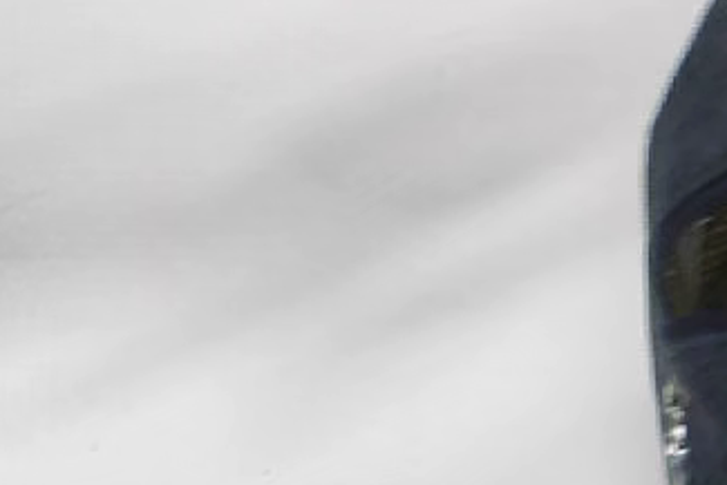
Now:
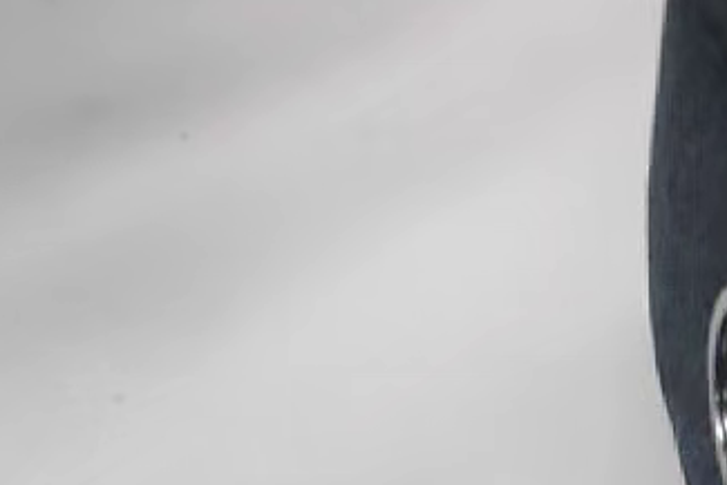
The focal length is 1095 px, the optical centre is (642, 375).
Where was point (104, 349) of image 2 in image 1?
[401, 394]
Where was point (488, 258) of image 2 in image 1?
[616, 354]
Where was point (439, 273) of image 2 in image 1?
[587, 362]
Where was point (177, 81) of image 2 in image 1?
[441, 231]
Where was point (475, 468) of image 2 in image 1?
[597, 476]
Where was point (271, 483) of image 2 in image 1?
[488, 475]
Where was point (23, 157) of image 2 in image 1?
[354, 276]
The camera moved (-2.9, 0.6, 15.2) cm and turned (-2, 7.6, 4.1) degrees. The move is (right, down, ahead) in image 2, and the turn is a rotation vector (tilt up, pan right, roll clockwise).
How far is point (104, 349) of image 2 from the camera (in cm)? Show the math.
Same point in image 1: (401, 394)
Lens distortion: small
With the camera's turn undone = (401, 394) rotated by (2, -7.6, -4.1) degrees = (244, 379)
Parallax in x = 244 - 104 = 140 px
Pixels from centre = 244 - 642 = -398 px
Depth = (focal length × move right - pixels from centre × move ahead) / parallax = (1095 × (-2.9) - (-398) × 15.2) / 140 = (-3175.5 - (-6049.6)) / 140 = 2874.1 / 140 = 20.5 cm
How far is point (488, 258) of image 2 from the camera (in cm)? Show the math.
Same point in image 1: (616, 354)
Lens distortion: small
With the camera's turn undone = (616, 354) rotated by (2, -7.6, -4.1) degrees = (466, 322)
Parallax in y = 322 - 258 = 64 px
Pixels from centre = 322 - 375 = -53 px
Depth = (focal length × move down - pixels from centre × move ahead) / parallax = (1095 × 0.6 - (-53) × 15.2) / 64 = (657 - (-805.6)) / 64 = 1462.6 / 64 = 22.9 cm
